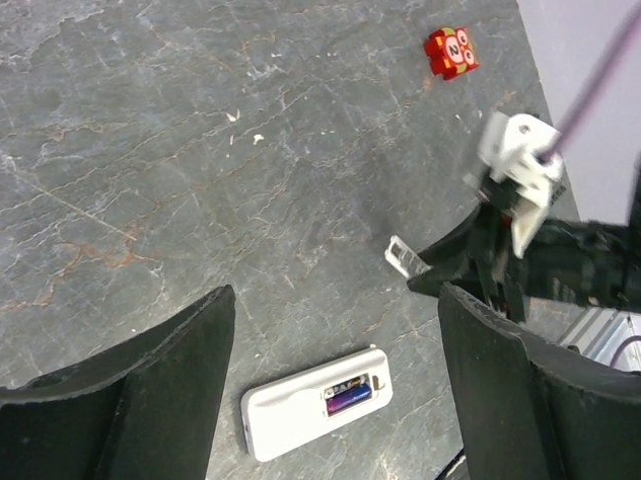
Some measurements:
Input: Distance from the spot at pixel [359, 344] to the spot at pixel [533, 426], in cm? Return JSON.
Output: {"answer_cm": 31.0}
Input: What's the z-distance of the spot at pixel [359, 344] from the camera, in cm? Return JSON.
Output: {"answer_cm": 38.0}
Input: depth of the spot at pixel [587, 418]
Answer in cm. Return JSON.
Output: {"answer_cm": 5.9}
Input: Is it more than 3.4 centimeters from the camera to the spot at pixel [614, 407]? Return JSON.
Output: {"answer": true}
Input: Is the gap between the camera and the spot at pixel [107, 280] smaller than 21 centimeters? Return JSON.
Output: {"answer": false}
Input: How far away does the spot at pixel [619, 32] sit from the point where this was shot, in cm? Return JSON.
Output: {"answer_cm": 58.5}
